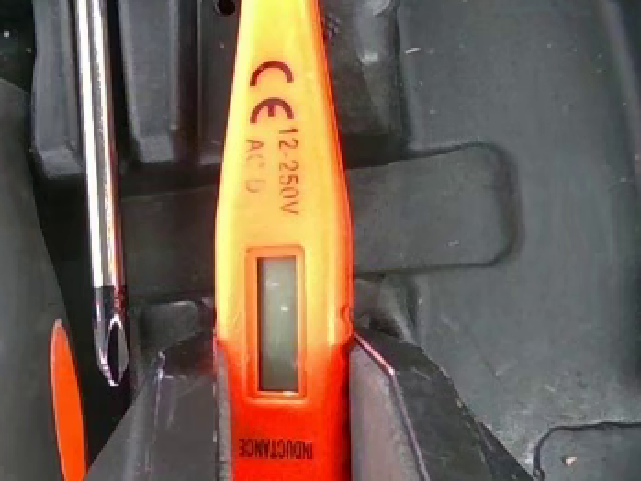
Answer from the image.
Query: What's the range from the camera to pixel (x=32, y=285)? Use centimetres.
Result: 11
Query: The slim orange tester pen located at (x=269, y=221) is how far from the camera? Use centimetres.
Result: 9
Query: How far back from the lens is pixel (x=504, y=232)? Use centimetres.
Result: 12
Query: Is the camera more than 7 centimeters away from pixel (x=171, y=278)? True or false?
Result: True.
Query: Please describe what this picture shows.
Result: The picture shows an orange voltage tester with a small display window between two dark gripper jaws, above a black molded case that also holds a metal screwdriver shaft with a cross-shaped tip.
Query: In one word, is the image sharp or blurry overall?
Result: Blurry
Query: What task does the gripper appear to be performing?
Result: The gripper appears to be grasping a voltage tester, either to pick it up from a black tool case or to put it there.
